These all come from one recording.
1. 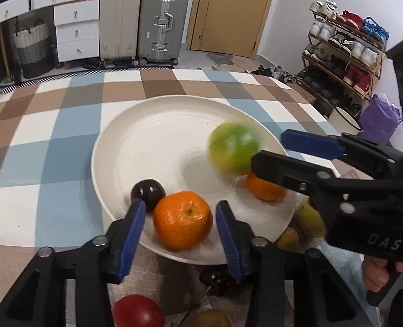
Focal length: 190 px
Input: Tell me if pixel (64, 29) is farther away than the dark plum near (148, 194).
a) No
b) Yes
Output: b
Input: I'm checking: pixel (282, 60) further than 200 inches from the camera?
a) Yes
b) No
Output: b
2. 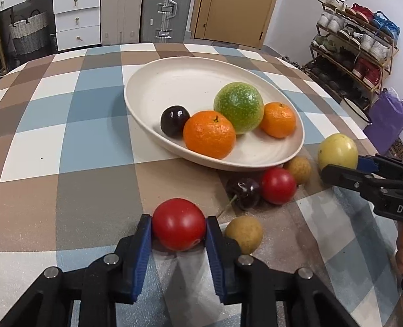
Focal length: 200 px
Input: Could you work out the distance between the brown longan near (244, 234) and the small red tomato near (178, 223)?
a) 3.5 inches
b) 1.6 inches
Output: b
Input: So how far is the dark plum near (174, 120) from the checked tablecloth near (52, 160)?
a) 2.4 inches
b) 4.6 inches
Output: b
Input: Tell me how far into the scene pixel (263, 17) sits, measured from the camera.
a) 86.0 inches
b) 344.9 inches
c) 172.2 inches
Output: a
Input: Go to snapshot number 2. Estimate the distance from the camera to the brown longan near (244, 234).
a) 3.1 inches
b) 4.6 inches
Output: b
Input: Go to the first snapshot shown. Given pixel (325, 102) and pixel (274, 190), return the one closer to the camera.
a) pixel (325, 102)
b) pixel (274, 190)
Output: b
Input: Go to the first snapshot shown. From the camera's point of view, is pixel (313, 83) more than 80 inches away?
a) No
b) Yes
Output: a
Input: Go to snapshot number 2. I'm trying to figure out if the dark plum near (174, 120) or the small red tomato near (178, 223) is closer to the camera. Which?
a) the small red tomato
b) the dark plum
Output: a
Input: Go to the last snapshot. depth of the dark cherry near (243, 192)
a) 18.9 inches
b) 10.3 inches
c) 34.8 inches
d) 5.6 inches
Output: d
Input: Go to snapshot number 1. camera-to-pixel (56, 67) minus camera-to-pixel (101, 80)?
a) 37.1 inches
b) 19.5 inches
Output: a
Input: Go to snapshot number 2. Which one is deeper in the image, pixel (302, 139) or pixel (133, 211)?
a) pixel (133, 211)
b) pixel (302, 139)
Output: b
